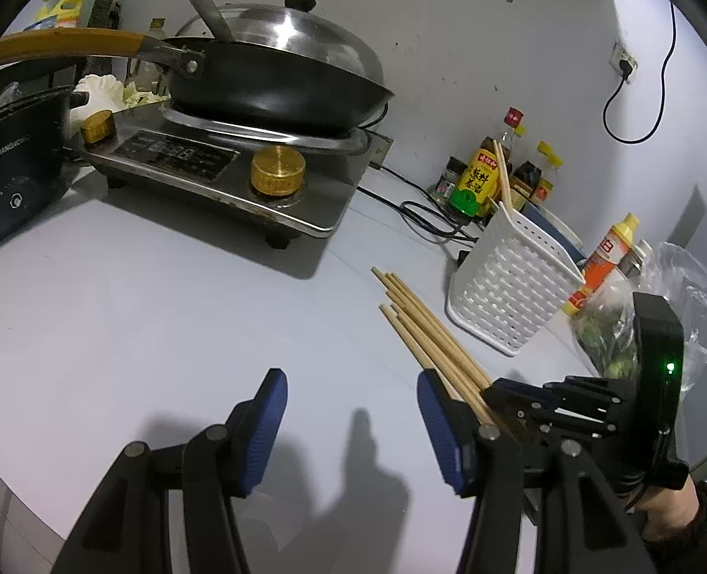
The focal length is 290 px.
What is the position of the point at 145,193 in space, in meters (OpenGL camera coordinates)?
(-0.238, 0.110, -0.263)

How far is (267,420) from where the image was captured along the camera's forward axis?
88 mm

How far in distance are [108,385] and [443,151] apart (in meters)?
0.685

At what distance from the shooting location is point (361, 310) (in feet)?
0.829

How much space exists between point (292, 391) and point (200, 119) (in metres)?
0.270

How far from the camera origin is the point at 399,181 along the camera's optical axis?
0.614m

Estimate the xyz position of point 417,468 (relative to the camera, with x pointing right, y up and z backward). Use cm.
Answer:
(4.2, -11.6, -15.8)

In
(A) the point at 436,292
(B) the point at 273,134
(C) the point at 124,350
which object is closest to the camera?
(C) the point at 124,350

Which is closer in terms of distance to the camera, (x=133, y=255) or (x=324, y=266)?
(x=133, y=255)

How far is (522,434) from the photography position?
0.193 m

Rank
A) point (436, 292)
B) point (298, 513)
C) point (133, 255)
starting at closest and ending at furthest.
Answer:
point (298, 513), point (133, 255), point (436, 292)

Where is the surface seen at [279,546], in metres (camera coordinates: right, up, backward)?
(-0.036, -0.127, -0.098)

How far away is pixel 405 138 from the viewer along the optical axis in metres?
0.582

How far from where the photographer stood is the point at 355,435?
0.163m

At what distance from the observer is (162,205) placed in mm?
258

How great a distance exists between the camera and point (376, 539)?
0.115 metres

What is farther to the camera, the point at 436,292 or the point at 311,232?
the point at 436,292

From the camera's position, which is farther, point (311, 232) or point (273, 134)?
point (273, 134)

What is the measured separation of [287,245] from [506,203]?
237 mm

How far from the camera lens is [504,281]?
0.808ft

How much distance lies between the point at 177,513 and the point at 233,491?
0.270ft

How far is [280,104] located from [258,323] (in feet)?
0.667

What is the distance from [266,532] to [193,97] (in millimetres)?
354
